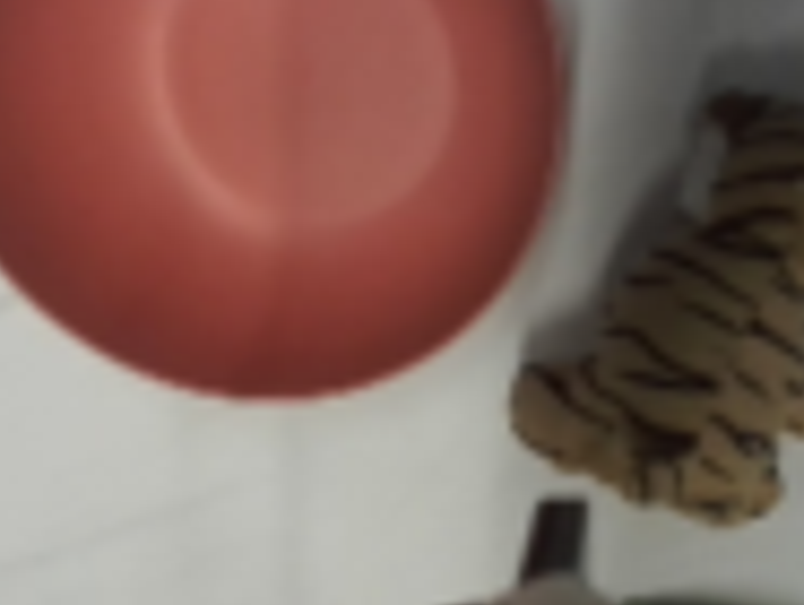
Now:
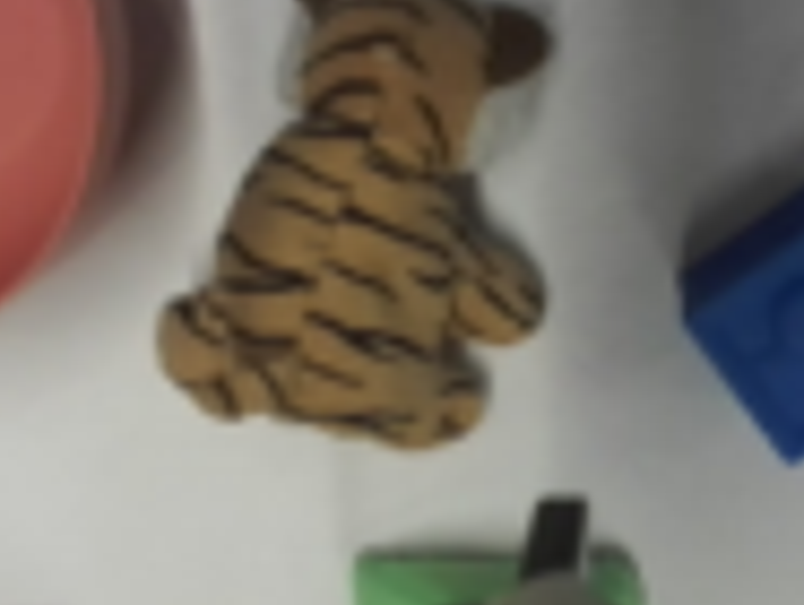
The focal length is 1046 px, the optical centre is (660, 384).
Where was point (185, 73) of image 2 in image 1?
[560, 158]
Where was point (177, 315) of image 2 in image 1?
[541, 383]
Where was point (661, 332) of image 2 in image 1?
out of view
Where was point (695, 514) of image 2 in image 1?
out of view
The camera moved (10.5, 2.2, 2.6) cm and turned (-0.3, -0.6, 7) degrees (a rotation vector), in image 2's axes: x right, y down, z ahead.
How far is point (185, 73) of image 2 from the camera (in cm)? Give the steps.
Same point in image 1: (560, 158)
Lens distortion: small
Without the rotation = (560, 158) rotated by (0.3, 0.6, -7) degrees = (544, 166)
Parallax in x = 544 − 185 = 359 px
Pixels from centre = 544 − 660 = -116 px
Depth = (focal length × move right − pixels from centre × move ahead) ÷ parallax = (1046 × 10.5 − (-116) × 2.6) ÷ 359 = (10983 − (-301.6)) ÷ 359 = 11284.6 ÷ 359 = 31.4 cm
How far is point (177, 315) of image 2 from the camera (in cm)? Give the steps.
Same point in image 1: (541, 383)
Lens distortion: small
Without the rotation = (541, 383) rotated by (0.3, 0.6, -7) degrees = (552, 391)
Parallax in x = 552 − 177 = 375 px
Pixels from centre = 552 − 660 = -108 px
Depth = (focal length × move right − pixels from centre × move ahead) ÷ parallax = (1046 × 10.5 − (-108) × 2.6) ÷ 375 = (10983 − (-280.8)) ÷ 375 = 11263.8 ÷ 375 = 30.0 cm
